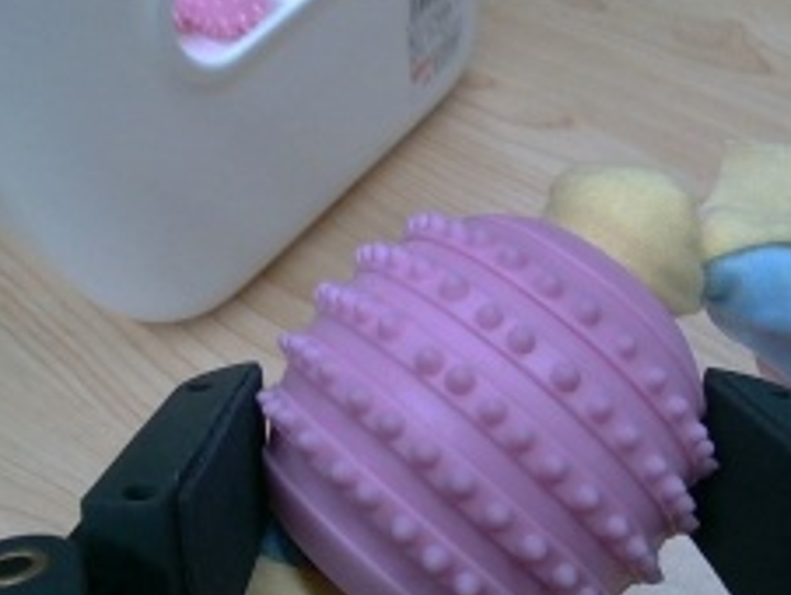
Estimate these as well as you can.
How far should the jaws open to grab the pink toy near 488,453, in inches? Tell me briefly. 1.9 inches wide.
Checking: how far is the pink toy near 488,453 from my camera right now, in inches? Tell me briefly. Roughly 3.1 inches from the viewpoint.
